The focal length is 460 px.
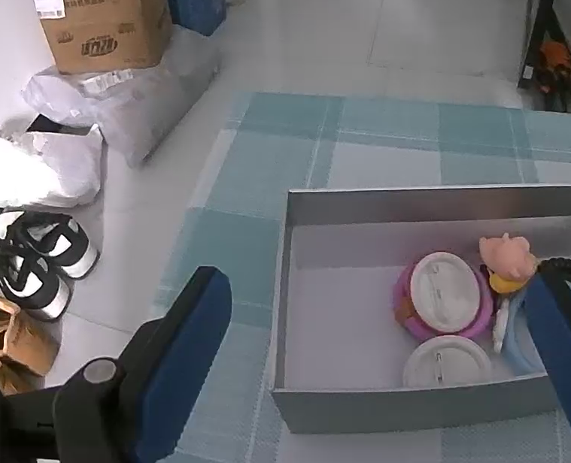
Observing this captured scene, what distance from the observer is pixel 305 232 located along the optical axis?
0.757ft

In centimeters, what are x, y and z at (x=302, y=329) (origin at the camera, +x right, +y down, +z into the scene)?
(0.8, 5.0, 23.3)

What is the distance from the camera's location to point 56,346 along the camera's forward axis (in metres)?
0.69

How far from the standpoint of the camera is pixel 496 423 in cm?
18.9

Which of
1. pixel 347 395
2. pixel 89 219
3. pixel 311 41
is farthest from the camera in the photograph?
pixel 311 41

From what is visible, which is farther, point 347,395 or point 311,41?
point 311,41

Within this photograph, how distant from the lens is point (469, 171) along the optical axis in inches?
11.44

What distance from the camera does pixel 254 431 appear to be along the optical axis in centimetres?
20.4

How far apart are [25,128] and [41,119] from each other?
0.05 m

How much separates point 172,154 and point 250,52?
0.40 m

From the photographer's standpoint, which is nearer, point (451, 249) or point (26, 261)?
point (451, 249)

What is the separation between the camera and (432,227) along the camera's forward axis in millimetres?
224

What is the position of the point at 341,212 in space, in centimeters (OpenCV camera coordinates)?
(2.7, -0.9, 21.8)

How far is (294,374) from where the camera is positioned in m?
0.22

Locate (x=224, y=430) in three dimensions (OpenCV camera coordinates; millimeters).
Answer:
(-32, 94, 205)

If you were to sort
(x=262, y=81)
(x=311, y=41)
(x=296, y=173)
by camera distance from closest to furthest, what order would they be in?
1. (x=296, y=173)
2. (x=262, y=81)
3. (x=311, y=41)

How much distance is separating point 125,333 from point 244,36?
88.1 cm

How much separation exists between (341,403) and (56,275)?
691mm

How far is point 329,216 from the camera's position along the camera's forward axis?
222 mm

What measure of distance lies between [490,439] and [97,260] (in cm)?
75.0

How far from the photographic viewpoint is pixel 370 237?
23.2cm

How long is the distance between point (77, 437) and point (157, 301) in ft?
0.62

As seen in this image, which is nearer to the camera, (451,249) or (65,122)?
(451,249)
